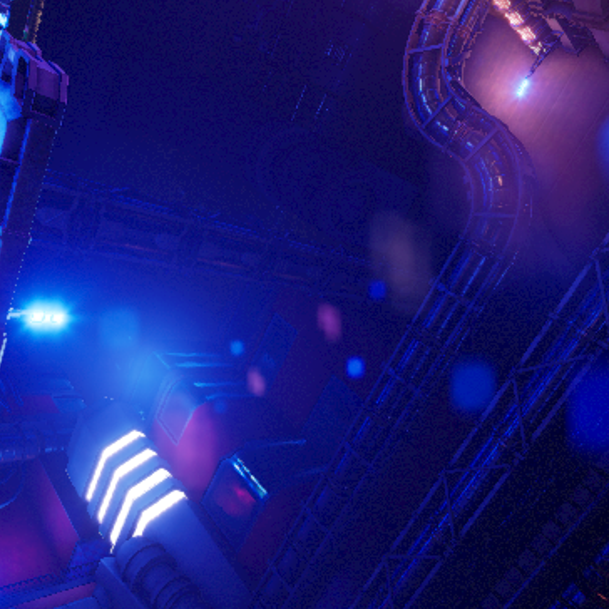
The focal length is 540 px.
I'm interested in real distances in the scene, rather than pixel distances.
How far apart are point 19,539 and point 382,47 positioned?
65434 millimetres

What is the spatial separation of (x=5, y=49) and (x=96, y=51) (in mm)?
64685

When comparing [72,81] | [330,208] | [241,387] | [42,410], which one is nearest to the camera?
[330,208]

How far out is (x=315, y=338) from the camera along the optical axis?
44.5 meters

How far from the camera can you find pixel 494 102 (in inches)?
1321

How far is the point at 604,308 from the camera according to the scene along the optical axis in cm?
1866

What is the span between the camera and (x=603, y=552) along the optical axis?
19.4 meters

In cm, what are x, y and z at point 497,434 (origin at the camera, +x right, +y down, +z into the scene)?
(778, 535, 2147)

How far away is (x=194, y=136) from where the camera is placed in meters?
65.8

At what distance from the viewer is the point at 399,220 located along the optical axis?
56323 mm

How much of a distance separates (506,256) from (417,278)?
43.0ft

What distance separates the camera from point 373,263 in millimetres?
34965

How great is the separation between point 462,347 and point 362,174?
68.7 ft

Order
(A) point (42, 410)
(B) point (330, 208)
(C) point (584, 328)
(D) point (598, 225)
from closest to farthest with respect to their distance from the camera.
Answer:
(C) point (584, 328) < (D) point (598, 225) < (B) point (330, 208) < (A) point (42, 410)

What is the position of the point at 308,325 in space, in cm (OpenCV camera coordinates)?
(29, 200, 4510)

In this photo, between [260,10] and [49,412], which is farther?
[260,10]

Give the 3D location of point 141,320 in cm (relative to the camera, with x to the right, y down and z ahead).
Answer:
(-2224, 251, 7212)

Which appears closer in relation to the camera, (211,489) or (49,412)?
(211,489)

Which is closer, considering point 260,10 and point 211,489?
point 211,489

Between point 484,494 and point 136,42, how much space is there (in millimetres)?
63768

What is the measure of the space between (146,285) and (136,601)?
148 feet

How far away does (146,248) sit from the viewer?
77.7 feet

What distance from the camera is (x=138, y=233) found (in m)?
22.6
